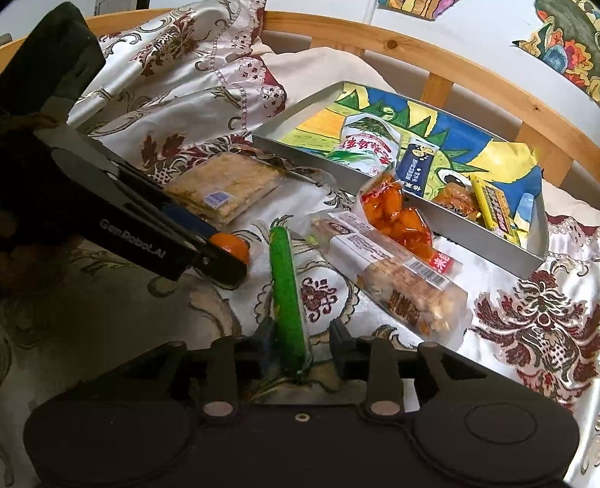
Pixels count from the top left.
Looking at this photo, what's the depth of pixel (293, 25) in m?
=> About 0.50 metres from the camera.
How far does pixel (165, 262) lie from the point of view of this shot in m?
=> The camera is 0.12 metres from pixel (165, 262).
what is distance of pixel (115, 308) to the camera
In m, please.
=> Roughly 0.13 metres.
Which is farther out, pixel (473, 403) or pixel (183, 115)?
=> Pixel (183, 115) is further.
